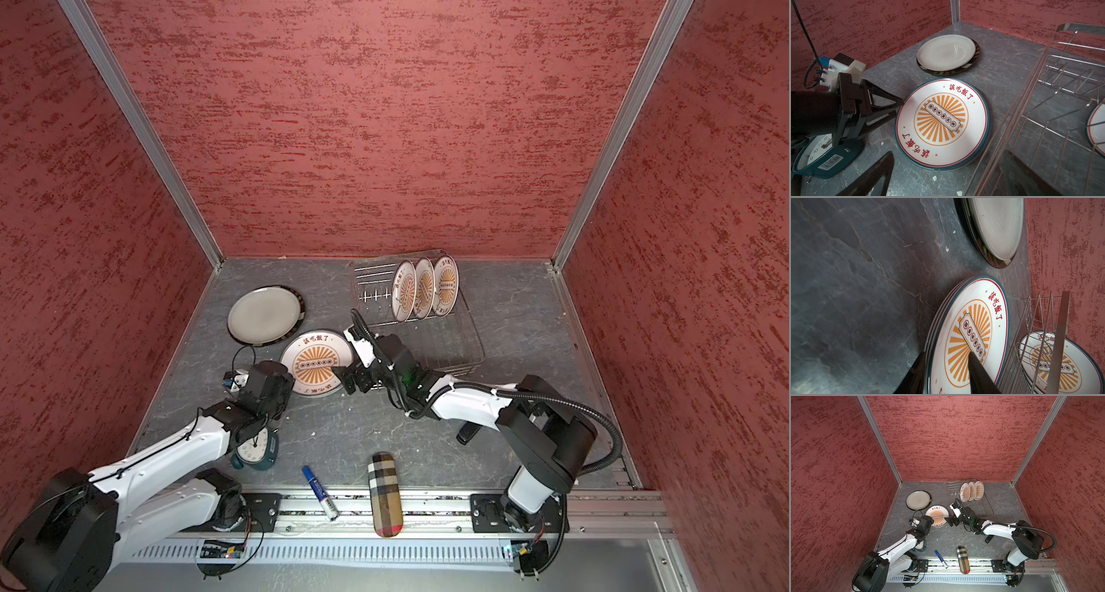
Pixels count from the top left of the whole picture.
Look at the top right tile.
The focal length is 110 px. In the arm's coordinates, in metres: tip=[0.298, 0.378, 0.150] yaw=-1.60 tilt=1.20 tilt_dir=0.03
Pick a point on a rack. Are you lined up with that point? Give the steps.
Rack: pixel (1045, 95)
Spot straight below the gripper: (957, 179)
Error right in the picture ≈ 0.224 m
Error up in the picture ≈ 0.149 m
Picture right, in the arm's axes = (cos(yaw), sin(yaw)) = (cos(-1.60), sin(-1.60)) = (-0.029, -1.000)
Picture up, in the arm's axes = (-sin(yaw), cos(yaw)) = (1.000, -0.029)
Move = error right * picture right + error up * picture up = 0.224 * (-0.029, -1.000) + 0.149 * (1.000, -0.029) = (0.143, -0.228) m
New position = tip + move = (0.298, 0.378) + (0.143, -0.228) = (0.441, 0.150) m
Length of the move = sqrt(0.143^2 + (-0.228)^2) = 0.269 m
Lined up (within 0.02 m)? 0.269 >= 0.02, so no
